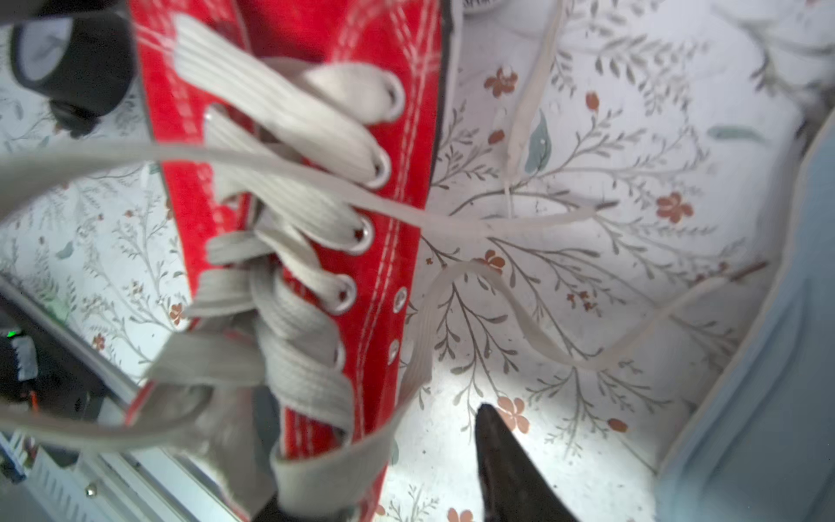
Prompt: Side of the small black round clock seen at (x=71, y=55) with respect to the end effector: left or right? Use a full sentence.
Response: From the hand's current position, the small black round clock seen at (x=71, y=55) is to the left.

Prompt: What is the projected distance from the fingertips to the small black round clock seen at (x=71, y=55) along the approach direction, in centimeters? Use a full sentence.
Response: Looking down the gripper's axis, the fingertips are behind the small black round clock seen at (x=71, y=55) by 19 cm.

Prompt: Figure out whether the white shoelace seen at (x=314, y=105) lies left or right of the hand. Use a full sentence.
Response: Relative to my fingers, the white shoelace seen at (x=314, y=105) is on my left.

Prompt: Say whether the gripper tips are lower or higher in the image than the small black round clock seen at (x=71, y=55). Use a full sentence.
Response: The gripper tips are lower in the image.

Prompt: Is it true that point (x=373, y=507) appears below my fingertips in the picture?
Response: Yes.

